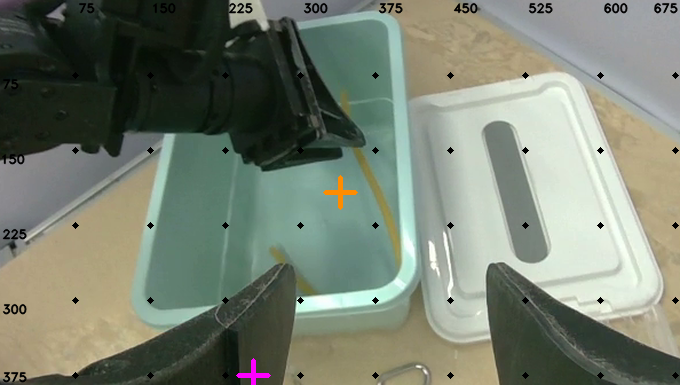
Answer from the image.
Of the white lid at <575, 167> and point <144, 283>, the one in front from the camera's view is point <144, 283>.
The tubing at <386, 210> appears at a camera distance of fifty-two centimetres.
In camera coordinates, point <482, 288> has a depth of forty-five centimetres.
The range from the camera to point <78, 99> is twenty-seven centimetres.
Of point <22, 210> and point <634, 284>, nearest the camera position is point <634, 284>.
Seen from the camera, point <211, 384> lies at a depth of eight centimetres.
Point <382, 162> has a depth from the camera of fifty-six centimetres.
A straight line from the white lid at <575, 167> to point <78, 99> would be forty-three centimetres long.
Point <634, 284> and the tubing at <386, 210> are twenty-five centimetres apart.
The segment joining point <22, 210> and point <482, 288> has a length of fifty-seven centimetres.
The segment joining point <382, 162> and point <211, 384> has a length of forty-eight centimetres.
